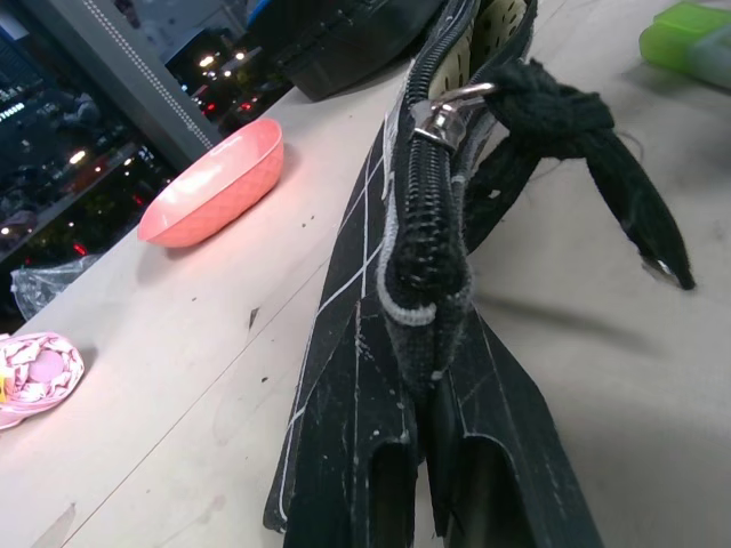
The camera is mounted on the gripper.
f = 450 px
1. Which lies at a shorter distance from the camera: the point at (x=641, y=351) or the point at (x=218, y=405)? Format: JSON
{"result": "point at (x=641, y=351)"}
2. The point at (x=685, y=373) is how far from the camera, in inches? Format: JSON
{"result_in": 4.2}
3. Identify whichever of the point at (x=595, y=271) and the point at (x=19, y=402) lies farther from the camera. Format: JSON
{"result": "point at (x=19, y=402)"}
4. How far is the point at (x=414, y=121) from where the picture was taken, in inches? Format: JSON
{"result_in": 3.0}
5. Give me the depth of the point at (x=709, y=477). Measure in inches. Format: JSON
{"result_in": 3.6}
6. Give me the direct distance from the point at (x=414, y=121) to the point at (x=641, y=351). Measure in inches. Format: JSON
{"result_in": 3.5}
